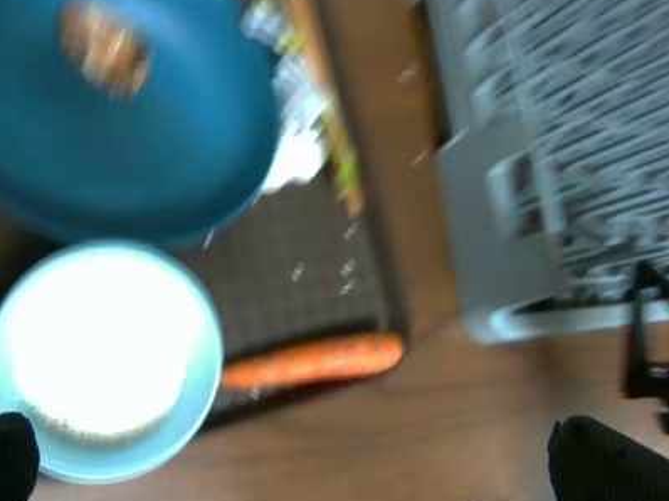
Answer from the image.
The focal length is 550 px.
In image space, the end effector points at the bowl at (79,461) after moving down.
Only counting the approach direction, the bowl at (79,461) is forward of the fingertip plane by 135 mm.
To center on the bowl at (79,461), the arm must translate left.
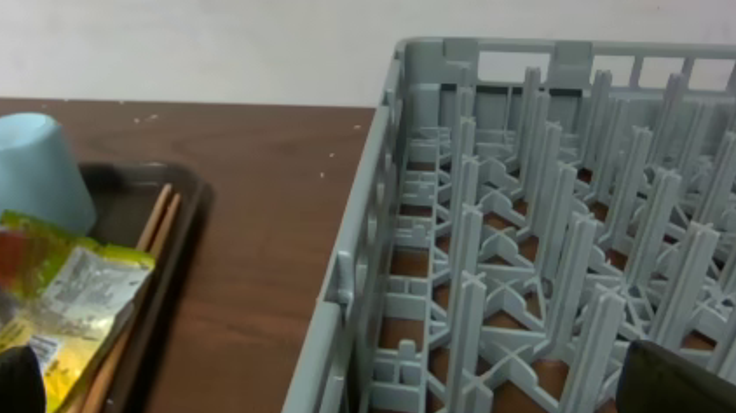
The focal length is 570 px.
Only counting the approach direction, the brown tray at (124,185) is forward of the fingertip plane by 357 mm.
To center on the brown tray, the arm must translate left.
